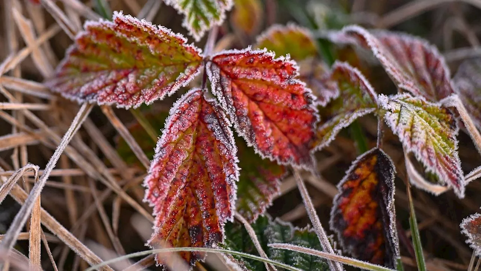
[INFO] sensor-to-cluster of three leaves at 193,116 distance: 6.6 inches
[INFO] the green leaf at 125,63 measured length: 2.0 inches
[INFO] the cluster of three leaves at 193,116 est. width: 3.3 inches
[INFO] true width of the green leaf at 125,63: 1.3 inches
